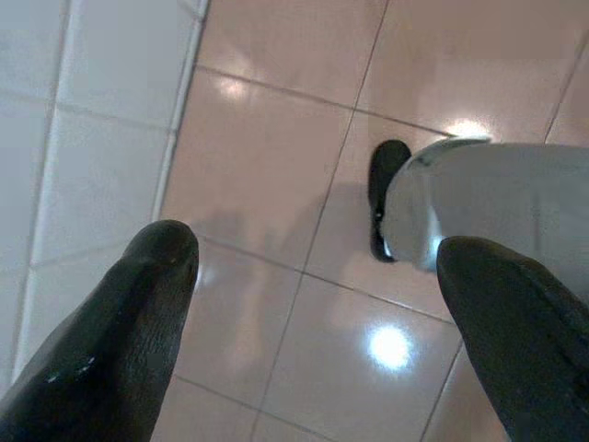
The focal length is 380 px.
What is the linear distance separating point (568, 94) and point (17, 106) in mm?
694

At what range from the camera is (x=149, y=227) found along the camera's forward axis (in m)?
0.09

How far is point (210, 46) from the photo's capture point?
618 millimetres

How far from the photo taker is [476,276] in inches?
3.37

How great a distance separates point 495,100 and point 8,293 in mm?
691

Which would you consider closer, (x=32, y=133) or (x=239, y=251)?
(x=32, y=133)

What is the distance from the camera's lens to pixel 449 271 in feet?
0.32

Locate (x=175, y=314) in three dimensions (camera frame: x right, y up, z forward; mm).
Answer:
(-28, -21, 83)

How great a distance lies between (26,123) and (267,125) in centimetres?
34.3

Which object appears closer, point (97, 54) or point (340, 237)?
point (97, 54)

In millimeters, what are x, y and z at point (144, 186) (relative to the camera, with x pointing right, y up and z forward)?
(-258, 58, 623)

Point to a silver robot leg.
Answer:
(487,203)

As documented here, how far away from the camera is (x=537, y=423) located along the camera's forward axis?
2.60 inches

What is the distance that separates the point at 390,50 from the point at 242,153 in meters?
0.29

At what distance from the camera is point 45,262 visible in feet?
1.49

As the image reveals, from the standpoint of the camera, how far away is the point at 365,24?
1.888ft

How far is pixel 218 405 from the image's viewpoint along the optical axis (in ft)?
2.37
